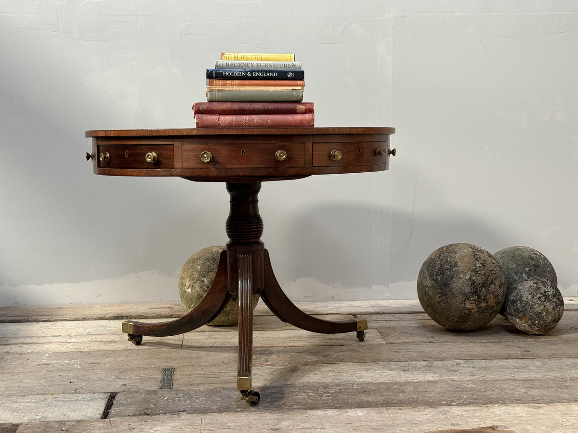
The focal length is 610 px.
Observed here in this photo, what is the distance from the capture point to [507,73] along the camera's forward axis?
3.03 m

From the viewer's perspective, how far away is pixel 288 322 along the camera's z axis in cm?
231

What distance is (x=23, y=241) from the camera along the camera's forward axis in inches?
119

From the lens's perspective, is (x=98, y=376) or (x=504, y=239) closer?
(x=98, y=376)

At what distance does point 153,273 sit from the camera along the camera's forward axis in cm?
307

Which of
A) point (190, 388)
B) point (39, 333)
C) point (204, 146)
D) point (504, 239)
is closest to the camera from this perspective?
point (204, 146)

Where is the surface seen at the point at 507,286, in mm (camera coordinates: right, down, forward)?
(936, 300, 2625)

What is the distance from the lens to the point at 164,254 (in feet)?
10.0

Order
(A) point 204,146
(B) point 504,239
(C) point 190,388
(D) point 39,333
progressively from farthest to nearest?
(B) point 504,239 → (D) point 39,333 → (C) point 190,388 → (A) point 204,146

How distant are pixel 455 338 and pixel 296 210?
3.29 feet

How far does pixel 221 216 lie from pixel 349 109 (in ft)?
2.69

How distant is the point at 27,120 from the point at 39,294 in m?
0.86

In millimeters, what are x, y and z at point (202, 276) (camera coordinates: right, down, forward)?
(-368, 254, 2598)

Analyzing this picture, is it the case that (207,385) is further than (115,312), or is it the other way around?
(115,312)

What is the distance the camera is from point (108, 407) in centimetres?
187

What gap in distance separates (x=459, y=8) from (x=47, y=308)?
2.49 metres

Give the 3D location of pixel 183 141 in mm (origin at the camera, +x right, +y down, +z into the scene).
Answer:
(-291, -208, 1695)

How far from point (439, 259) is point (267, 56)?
1.15 m

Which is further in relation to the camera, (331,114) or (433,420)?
(331,114)

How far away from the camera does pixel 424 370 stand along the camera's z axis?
215cm

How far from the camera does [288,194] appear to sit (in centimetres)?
306

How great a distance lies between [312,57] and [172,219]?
1.05 m

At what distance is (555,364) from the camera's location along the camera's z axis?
2199 millimetres
